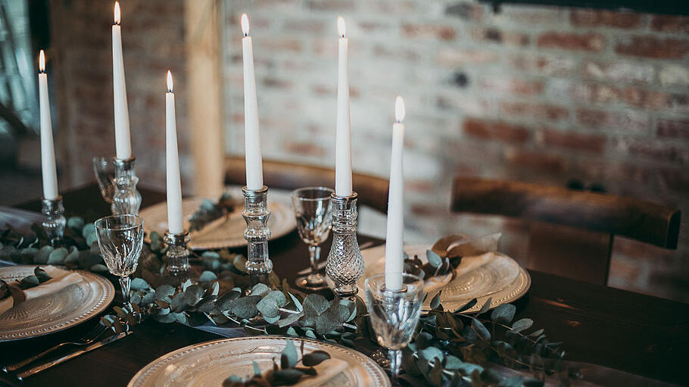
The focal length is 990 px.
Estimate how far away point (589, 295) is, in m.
1.646
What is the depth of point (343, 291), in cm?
151.1
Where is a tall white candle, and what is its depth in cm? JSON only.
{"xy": [396, 205], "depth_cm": 131.3}
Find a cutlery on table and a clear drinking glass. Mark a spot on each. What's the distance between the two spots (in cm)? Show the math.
Cutlery on table: at (71, 355), depth ≈ 141.2 cm
Clear drinking glass: at (394, 313), depth ≈ 130.3 cm
Difference across the image ≈ 46.1 cm
Depth difference = 141.2 - 130.3 = 10.9 cm
Distance = √(difference across the image² + depth difference²) = √(46.1² + 10.9²) = 47.4 cm
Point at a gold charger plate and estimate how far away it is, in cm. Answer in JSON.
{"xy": [466, 279], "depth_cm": 165.9}
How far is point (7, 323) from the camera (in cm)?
146.3
